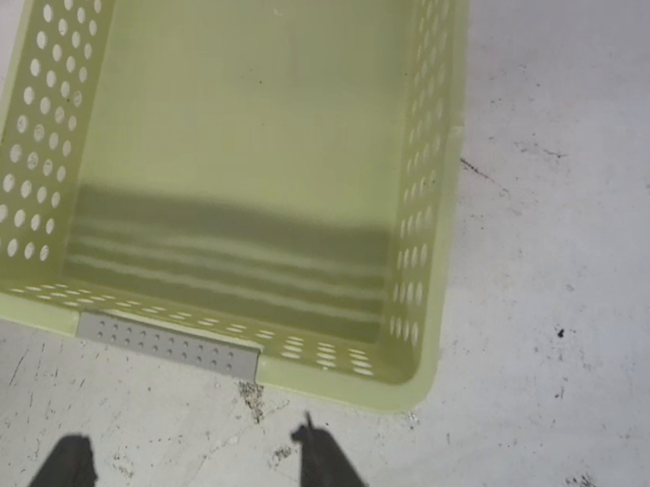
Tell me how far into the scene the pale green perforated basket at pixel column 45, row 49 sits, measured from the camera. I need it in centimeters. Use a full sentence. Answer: In this image, the depth of the pale green perforated basket at pixel column 45, row 49 is roughly 25.1 cm.
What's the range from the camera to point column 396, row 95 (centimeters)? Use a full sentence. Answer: The camera is separated from point column 396, row 95 by 31.3 cm.
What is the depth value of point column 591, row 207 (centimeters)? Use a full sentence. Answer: Relative to the camera, point column 591, row 207 sits at a depth of 31.3 cm.
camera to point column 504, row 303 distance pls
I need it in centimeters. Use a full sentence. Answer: The distance from the camera to point column 504, row 303 is 30.8 cm.
